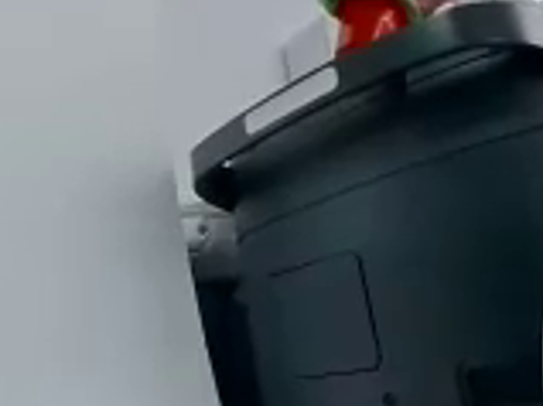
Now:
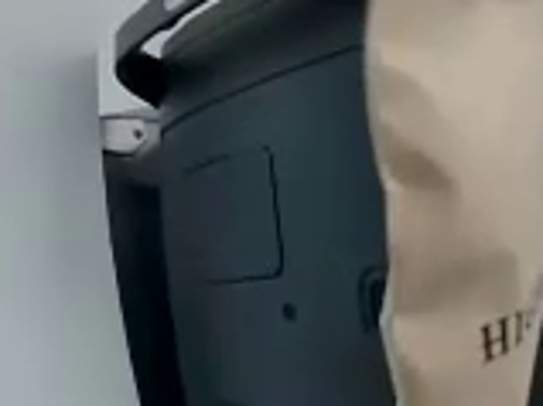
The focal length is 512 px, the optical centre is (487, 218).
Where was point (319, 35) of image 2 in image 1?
[393, 149]
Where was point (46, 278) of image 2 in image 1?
[150, 386]
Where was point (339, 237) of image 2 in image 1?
[434, 331]
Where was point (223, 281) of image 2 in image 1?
[320, 375]
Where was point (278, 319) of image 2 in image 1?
out of view
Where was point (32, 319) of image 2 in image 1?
out of view
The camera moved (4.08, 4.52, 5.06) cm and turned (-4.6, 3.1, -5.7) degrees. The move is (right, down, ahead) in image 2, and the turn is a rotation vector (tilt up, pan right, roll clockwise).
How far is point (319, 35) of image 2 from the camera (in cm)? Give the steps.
Same point in image 1: (393, 149)
Lens distortion: too large to triangulate
Depth: about 42.6 cm
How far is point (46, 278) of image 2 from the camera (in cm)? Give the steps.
Same point in image 1: (150, 386)
Lens distortion: too large to triangulate
Depth: about 41.8 cm
